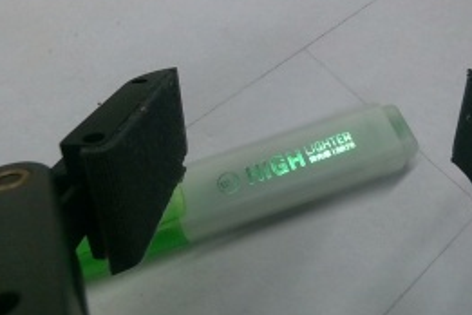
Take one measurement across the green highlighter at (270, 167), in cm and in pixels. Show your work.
Physical span ≈ 2.3 cm
Opposite edges: (261, 142), (285, 208)
Apparent span = √((285 - 261)² + (208 - 142)²) = 70 px
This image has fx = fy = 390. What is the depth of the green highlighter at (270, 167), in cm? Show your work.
Depth = focal length × physical span / apparent span = 390 × 2.3 / 70 = 12.8 cm
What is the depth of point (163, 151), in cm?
9.4
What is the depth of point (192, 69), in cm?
16.0
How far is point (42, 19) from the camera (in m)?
0.172
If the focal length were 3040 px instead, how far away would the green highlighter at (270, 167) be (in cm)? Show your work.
Depth = focal length × physical span / apparent span = 3040 × 2.3 / 70 = 99.9 cm
